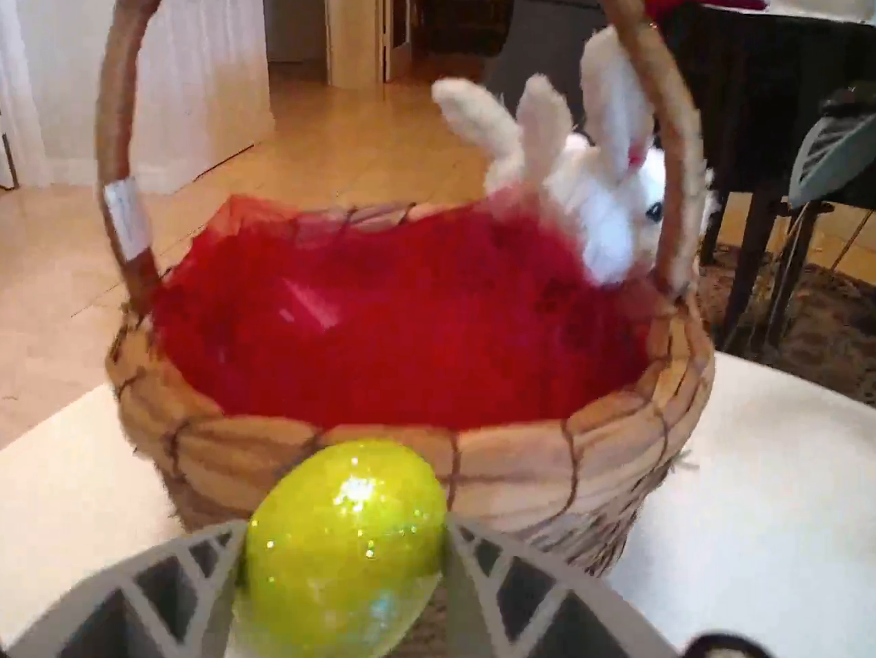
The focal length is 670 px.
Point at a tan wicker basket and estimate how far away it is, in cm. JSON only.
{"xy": [564, 486], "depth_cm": 19.1}
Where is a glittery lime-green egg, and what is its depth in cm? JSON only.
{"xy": [343, 552], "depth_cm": 11.2}
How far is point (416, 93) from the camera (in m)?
4.54
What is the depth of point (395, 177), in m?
3.15
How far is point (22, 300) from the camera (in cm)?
222.2
